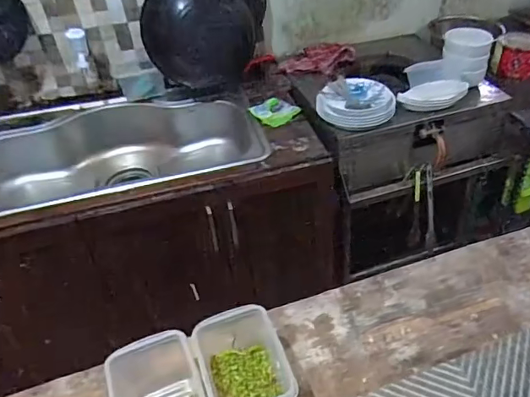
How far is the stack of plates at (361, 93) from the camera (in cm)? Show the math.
Opposite edges: (315, 104), (396, 104)
Actual span ≈ 23.5 cm
Apparent span = 396 - 315 = 81 px
Focal length ≈ 470 px
Distance = focal length × actual span / apparent span = 470 × 23.5 / 81 = 136.4 cm
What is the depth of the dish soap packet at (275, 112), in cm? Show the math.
Opposite edges: (248, 109), (301, 111)
Actual span ≈ 15.9 cm
Apparent span = √((301 - 248)² + (111 - 109)²) = 53 px
Distance = focal length × actual span / apparent span = 470 × 15.9 / 53 = 141.0 cm
